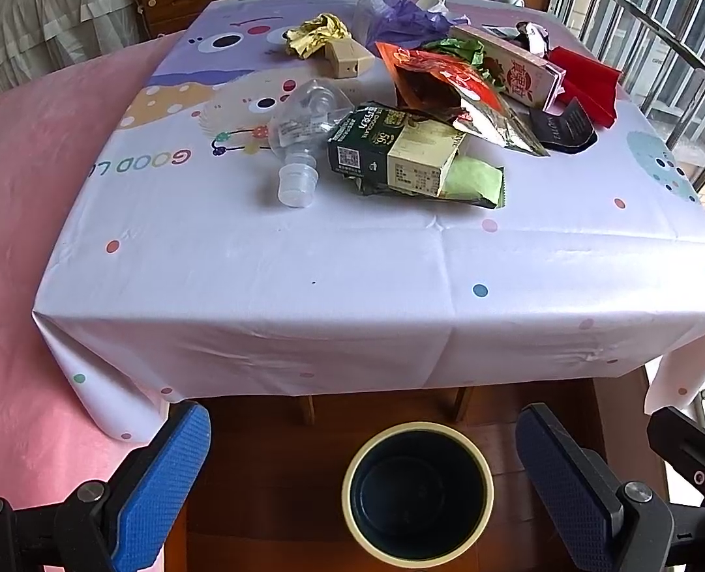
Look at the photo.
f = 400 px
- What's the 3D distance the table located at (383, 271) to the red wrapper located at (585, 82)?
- About 35.4 cm.
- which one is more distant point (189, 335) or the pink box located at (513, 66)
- The pink box located at (513, 66).
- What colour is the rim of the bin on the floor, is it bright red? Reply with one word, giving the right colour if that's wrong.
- Yellow
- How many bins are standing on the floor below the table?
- There is one bin on the floor.
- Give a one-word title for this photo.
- Clutter
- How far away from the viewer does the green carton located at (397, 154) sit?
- About 26.6 cm.
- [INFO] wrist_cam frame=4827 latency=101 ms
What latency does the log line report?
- The log line reports a latency of 101 ms.
